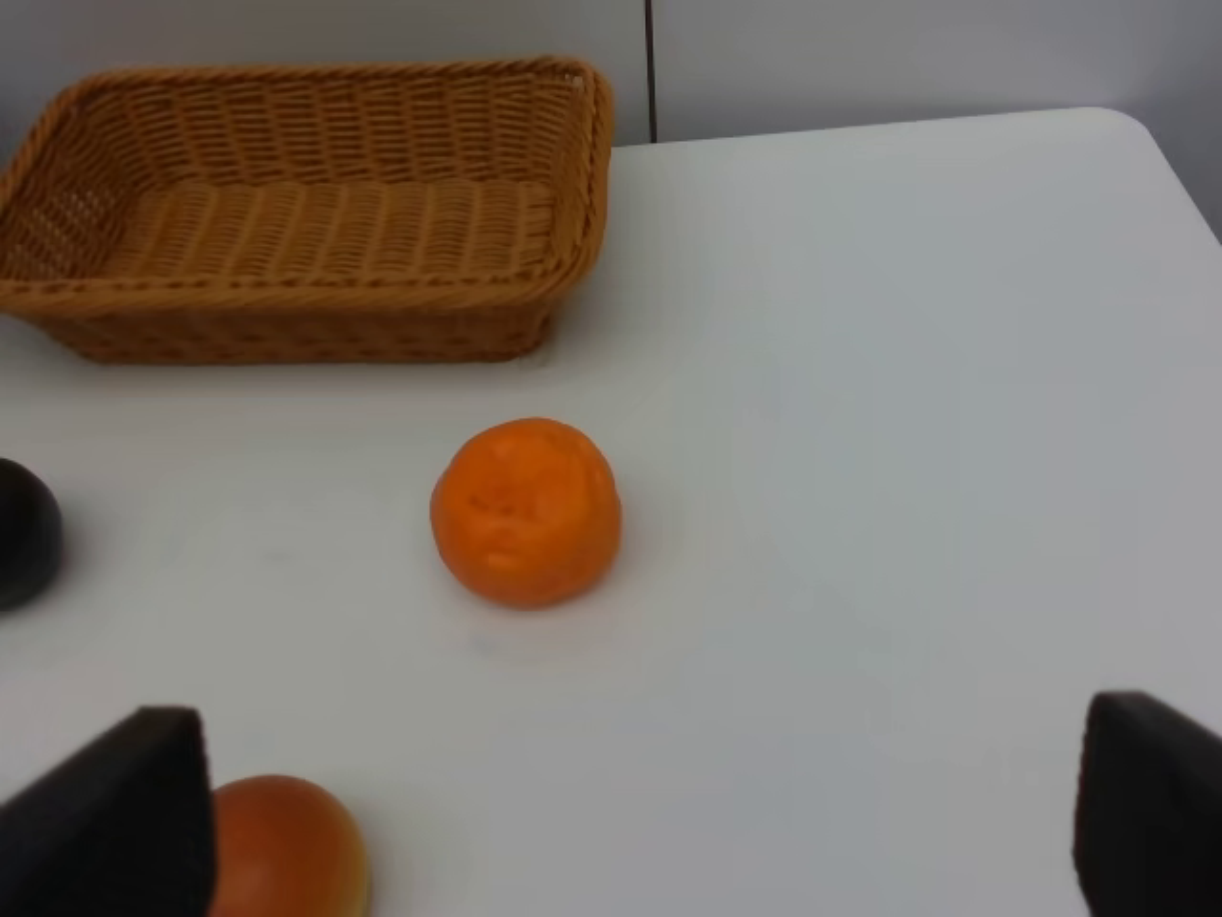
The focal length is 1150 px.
width of the orange? (in cm)
=> 7.1 centimeters
Distance of the orange from the lens? (in cm)
=> 41.9 centimeters
